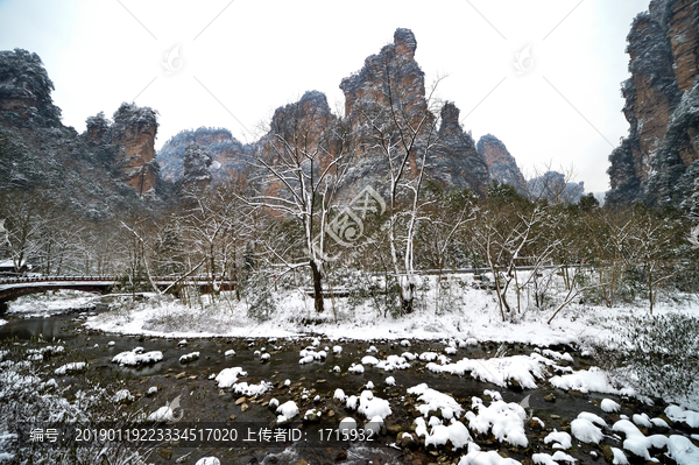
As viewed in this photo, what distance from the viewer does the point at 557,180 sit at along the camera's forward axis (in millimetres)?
11766

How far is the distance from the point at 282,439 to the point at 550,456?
4377mm

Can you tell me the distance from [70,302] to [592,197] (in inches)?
2047

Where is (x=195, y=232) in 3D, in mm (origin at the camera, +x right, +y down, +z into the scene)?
(-11747, 0, 19141)

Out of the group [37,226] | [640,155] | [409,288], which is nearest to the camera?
[409,288]

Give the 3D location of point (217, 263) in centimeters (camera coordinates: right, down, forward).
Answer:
(-1183, 281, 2250)

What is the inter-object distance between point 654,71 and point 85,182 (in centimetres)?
11176

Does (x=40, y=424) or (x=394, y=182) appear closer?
(x=40, y=424)

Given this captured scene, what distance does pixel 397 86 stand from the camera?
42.8 feet

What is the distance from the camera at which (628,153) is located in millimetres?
52219

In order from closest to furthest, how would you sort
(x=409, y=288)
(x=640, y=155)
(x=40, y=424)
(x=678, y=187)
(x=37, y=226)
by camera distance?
(x=40, y=424), (x=409, y=288), (x=37, y=226), (x=678, y=187), (x=640, y=155)

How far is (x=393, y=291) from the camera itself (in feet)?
40.8

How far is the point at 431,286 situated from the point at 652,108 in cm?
6645

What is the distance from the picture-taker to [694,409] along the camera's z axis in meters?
4.81

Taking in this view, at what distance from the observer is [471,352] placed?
8.65 meters

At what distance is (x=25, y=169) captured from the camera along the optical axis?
3728 cm

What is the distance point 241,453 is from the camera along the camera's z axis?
13.9 ft

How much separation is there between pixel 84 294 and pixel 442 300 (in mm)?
35293

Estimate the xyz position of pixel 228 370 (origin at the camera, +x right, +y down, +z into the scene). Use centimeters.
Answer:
(-354, 404, 739)

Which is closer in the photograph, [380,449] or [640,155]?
[380,449]

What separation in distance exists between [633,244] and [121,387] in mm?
25432

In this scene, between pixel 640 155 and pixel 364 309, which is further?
pixel 640 155

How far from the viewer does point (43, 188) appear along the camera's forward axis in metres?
37.5
